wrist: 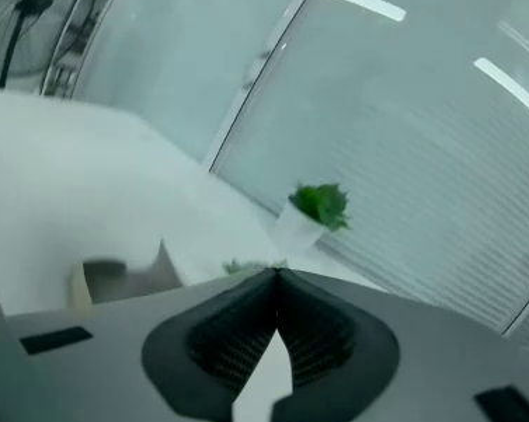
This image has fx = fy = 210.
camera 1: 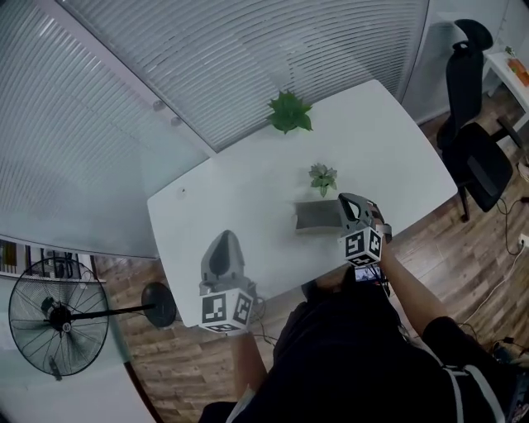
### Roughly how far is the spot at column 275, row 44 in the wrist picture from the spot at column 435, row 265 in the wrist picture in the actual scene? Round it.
73 cm

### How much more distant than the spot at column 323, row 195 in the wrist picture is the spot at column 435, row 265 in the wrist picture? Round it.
6 cm

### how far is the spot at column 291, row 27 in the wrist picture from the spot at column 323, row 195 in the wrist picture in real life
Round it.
47 cm

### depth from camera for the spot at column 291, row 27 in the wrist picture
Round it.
43 cm

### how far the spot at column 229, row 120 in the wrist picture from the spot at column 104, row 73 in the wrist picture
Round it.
82 cm

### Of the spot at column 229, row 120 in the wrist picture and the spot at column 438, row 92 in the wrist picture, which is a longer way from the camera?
the spot at column 229, row 120 in the wrist picture

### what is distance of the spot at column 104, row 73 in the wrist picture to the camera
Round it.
77 cm

